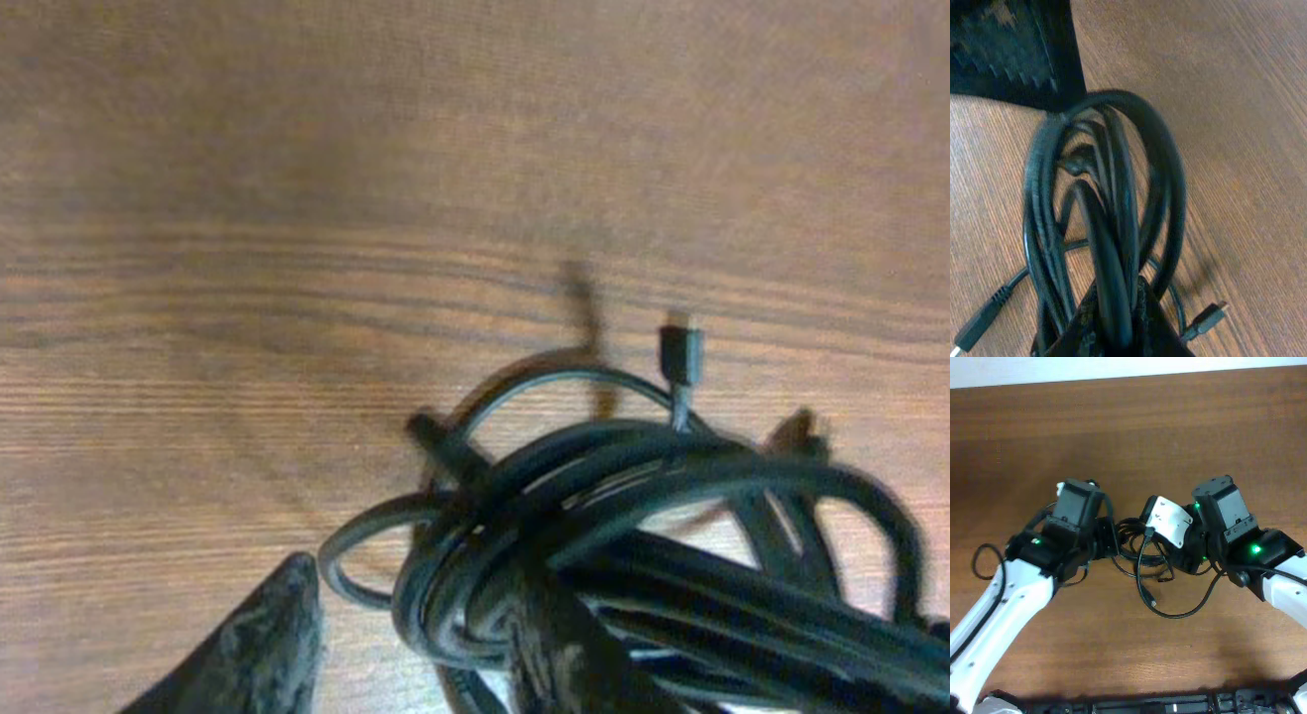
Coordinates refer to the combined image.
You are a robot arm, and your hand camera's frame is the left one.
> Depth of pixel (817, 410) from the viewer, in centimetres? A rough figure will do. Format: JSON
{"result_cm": 31}
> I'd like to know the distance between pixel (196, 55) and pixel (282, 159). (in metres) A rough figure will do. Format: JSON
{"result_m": 0.04}
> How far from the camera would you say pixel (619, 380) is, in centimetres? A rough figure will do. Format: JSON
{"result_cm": 26}
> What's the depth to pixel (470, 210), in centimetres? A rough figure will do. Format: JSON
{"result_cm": 24}
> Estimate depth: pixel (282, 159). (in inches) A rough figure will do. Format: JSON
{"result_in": 8}
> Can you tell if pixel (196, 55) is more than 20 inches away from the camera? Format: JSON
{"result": false}
